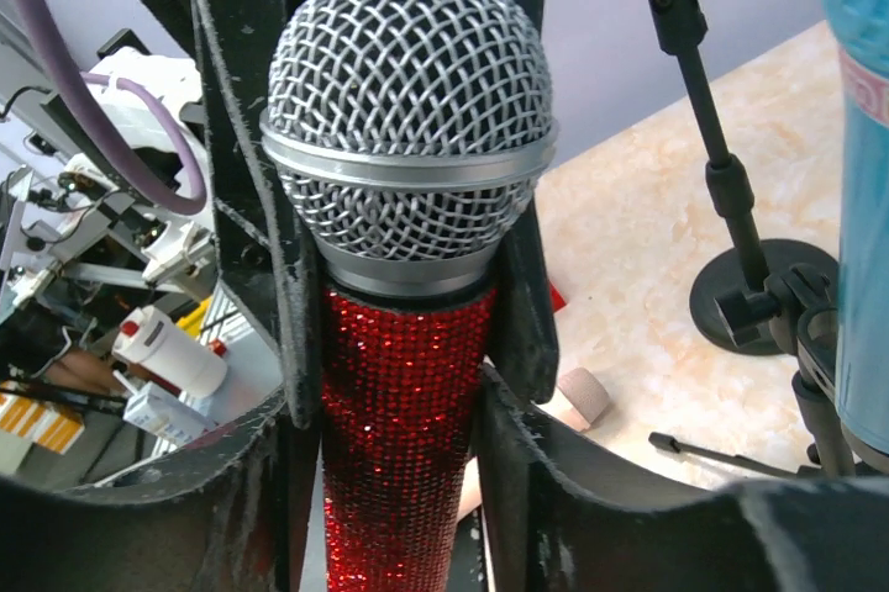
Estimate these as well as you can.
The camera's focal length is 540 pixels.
Operator: Is the target, the tripod stand at 736,276, left or right of where the fingers are?
Robot: Easy: right.
Operator: Is the target, the light blue microphone at 882,30, left or right of where the fingers are?
Robot: Easy: right.
Operator: Tell me the sideways offset of the red microphone at 409,130 relative to the end effector.
Robot: That's 4 mm to the right.
Operator: what's the forward distance to the tripod stand at 736,276 from the fingertips along the gripper's pointing direction
Robot: Something like 218 mm.
